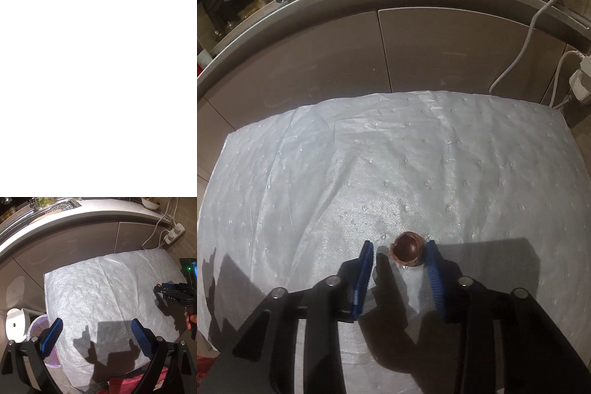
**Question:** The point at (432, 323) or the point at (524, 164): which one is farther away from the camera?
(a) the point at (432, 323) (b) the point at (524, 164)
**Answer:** b

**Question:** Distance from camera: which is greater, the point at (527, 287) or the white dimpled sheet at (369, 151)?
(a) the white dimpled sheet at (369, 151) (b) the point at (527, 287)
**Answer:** a

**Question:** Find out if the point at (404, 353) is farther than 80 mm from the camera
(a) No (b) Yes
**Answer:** b

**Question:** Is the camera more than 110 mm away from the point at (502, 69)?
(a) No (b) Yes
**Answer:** b

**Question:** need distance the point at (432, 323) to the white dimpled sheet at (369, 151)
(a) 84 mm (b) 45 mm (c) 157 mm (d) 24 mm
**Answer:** c

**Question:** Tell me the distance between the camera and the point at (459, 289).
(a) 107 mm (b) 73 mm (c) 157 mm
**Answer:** b

